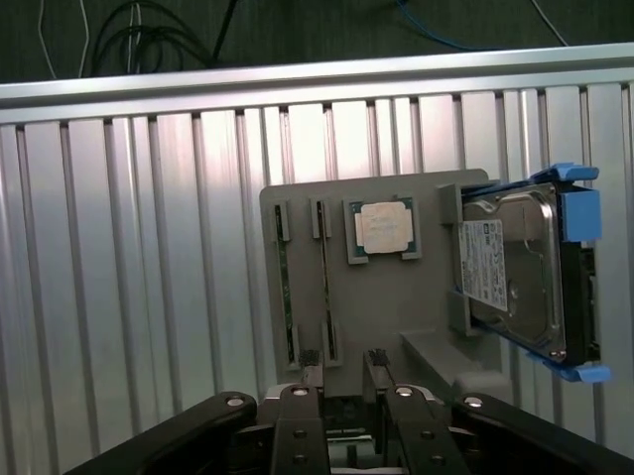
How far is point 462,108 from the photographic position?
358 millimetres

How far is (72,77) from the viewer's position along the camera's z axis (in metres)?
1.18

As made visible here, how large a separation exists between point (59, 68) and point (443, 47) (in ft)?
3.83

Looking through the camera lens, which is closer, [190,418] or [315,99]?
[190,418]

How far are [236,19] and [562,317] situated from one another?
1238 millimetres

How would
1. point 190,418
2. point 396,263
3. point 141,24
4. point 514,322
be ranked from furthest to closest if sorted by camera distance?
point 141,24 > point 396,263 > point 514,322 > point 190,418

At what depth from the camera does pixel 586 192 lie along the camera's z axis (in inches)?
7.95

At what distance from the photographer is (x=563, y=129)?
362 mm

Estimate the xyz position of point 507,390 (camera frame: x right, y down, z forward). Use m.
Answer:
(0.108, 0.086, 0.218)

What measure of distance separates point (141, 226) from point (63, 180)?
0.269ft

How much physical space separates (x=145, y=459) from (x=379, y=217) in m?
0.28

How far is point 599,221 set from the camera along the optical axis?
20.3 cm

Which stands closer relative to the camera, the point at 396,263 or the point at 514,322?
the point at 514,322

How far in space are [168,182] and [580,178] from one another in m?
0.31

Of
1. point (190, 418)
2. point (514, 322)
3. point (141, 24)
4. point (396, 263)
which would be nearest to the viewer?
point (190, 418)

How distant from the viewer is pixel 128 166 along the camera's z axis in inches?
13.82

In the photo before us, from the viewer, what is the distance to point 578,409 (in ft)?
1.20

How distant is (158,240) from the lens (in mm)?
353

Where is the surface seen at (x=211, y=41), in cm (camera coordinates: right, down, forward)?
(-31.5, -59.0, 116.9)

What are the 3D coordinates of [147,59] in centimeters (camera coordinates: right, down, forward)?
(-51.1, -53.6, 117.2)

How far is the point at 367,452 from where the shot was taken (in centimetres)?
35.9

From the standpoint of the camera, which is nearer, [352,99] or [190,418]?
[190,418]

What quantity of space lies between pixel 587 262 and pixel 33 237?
429 millimetres
